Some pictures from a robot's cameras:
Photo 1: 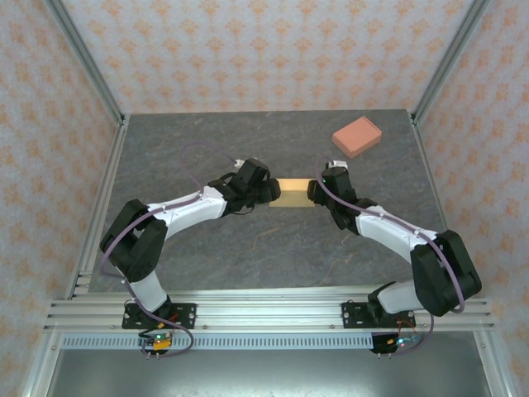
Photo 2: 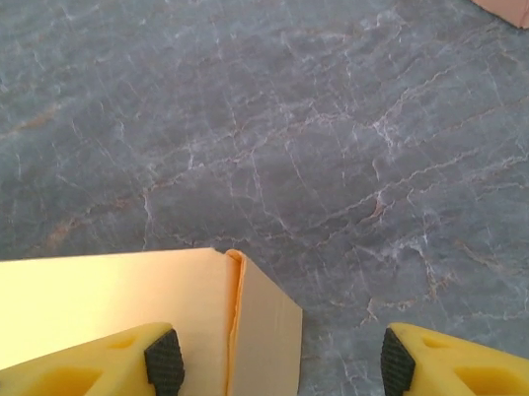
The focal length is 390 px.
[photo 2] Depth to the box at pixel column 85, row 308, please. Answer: 11.4 centimetres
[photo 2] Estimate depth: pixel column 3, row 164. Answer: 28.0 centimetres
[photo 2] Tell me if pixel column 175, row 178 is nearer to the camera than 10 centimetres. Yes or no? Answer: No
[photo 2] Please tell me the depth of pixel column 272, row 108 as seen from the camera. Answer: 24.5 centimetres
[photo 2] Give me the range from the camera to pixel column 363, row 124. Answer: 22.5 centimetres
